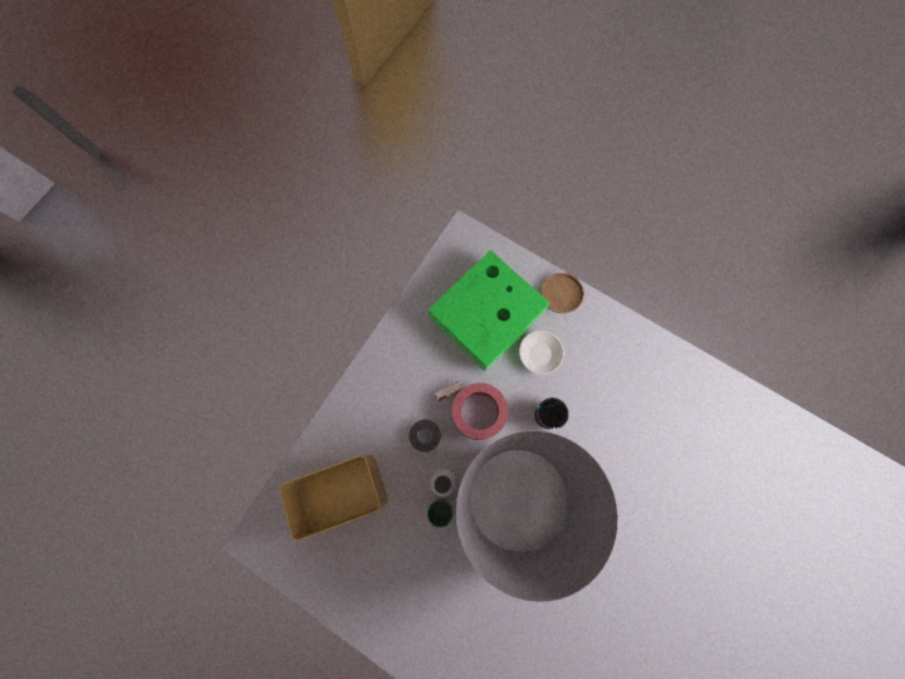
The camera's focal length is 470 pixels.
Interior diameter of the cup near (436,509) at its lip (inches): 1.8
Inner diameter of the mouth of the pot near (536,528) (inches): 10.0
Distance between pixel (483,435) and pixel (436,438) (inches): 3.9
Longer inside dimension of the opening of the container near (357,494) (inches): 6.4
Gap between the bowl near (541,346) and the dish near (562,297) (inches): 2.1
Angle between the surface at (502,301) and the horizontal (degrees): 1
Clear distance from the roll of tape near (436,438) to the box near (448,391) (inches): 1.8
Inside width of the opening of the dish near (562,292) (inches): 3.5
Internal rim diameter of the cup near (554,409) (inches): 2.3
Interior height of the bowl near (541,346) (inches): 0.8
